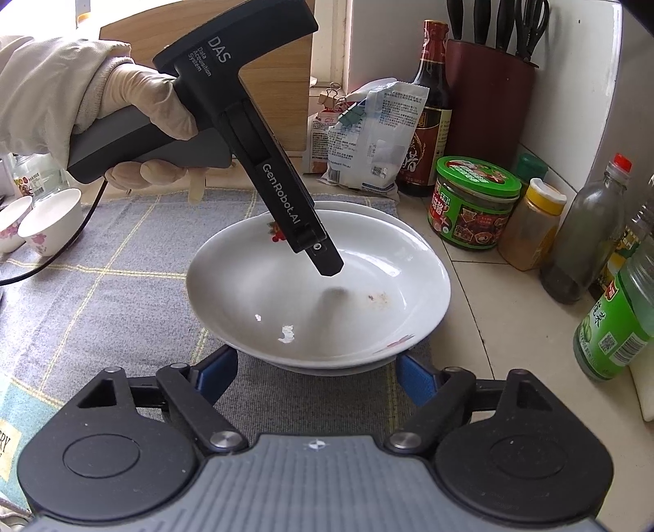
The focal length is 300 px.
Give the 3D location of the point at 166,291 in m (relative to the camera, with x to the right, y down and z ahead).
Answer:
(-0.142, 0.014, 0.266)

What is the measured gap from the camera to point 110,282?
0.885 feet

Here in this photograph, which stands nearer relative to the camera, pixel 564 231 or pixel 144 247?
pixel 564 231

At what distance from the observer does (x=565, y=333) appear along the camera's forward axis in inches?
9.01

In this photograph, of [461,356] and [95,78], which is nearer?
[95,78]

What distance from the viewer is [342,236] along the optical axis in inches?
8.54

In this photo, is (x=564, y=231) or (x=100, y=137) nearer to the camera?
(x=100, y=137)

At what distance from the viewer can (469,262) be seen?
0.301 meters

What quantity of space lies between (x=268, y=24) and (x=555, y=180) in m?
0.349

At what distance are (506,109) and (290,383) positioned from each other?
1.333 feet

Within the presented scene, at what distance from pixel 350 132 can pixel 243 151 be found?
250mm

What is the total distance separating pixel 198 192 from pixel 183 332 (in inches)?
4.44

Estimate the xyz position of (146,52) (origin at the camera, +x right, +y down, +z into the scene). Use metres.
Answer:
(-0.247, -0.330, 0.304)

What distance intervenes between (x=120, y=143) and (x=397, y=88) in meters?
0.301

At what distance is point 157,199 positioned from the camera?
38.8 centimetres

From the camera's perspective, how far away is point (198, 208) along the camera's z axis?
0.368m

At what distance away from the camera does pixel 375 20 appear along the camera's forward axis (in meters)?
0.319

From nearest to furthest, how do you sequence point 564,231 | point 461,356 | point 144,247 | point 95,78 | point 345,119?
1. point 95,78
2. point 461,356
3. point 564,231
4. point 144,247
5. point 345,119

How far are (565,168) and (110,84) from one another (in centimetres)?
44.8

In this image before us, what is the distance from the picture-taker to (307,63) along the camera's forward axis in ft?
1.059

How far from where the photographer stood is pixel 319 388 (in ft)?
0.652

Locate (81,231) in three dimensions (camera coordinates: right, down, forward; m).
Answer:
(-0.329, -0.064, 0.333)

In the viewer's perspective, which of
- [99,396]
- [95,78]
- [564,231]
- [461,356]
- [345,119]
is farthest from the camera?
[345,119]
